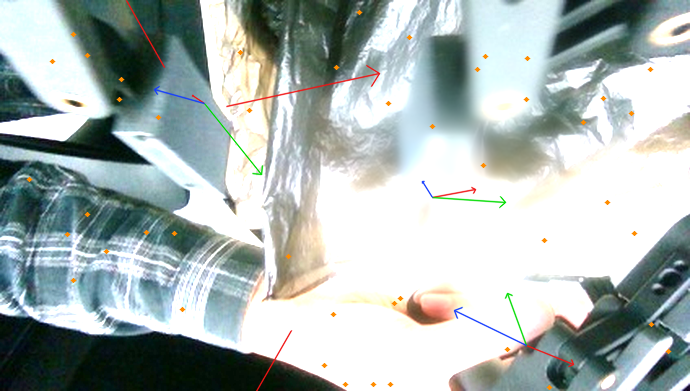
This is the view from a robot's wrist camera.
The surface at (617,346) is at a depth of 118 millimeters.
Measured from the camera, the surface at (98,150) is 427 millimeters away.
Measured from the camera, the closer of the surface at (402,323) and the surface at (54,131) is the surface at (402,323).
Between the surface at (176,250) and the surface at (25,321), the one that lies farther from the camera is the surface at (25,321).
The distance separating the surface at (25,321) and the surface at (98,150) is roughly 1156 millimeters.
